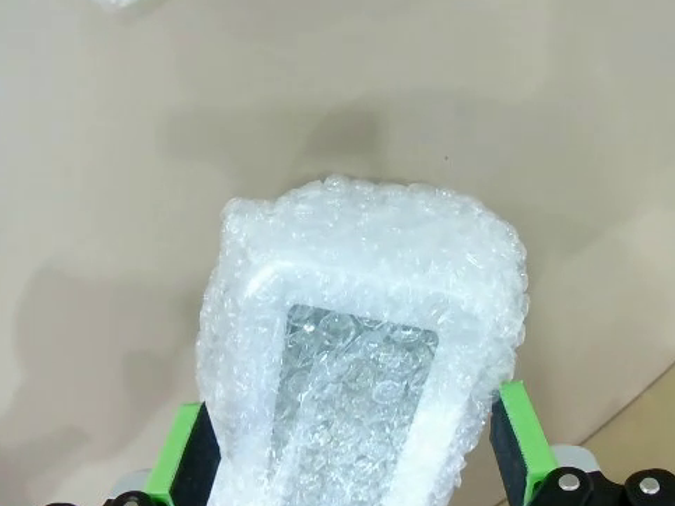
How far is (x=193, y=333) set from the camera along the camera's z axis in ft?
0.667

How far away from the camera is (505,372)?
133mm

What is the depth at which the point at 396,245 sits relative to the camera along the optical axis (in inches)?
5.20

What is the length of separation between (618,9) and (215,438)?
222 mm

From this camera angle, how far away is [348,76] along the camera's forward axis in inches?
7.07

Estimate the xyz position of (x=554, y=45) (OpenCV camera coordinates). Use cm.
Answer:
(8.5, -8.2, 17.7)

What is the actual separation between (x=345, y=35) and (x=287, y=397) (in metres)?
0.127

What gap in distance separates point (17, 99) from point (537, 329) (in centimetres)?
24.2

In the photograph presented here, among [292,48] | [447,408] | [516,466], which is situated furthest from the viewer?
[292,48]

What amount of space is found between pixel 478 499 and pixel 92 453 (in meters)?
0.195

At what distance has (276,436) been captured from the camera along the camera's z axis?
14.5 centimetres

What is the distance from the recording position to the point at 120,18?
0.559 ft

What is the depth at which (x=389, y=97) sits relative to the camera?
0.597 ft

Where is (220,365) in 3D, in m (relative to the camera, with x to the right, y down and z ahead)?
(-0.034, 0.032, 0.141)

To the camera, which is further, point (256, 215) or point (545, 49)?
point (545, 49)

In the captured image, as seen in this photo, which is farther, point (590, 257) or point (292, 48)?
point (590, 257)

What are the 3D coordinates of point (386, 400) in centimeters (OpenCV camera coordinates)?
(1.4, 4.1, 13.8)

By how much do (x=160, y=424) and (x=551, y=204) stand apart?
19.6cm

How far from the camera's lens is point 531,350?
21.0 centimetres

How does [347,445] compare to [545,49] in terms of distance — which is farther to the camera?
[545,49]

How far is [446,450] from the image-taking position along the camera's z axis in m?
0.143

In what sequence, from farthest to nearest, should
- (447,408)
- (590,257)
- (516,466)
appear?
(590,257), (447,408), (516,466)

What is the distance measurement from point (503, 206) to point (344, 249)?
0.303ft
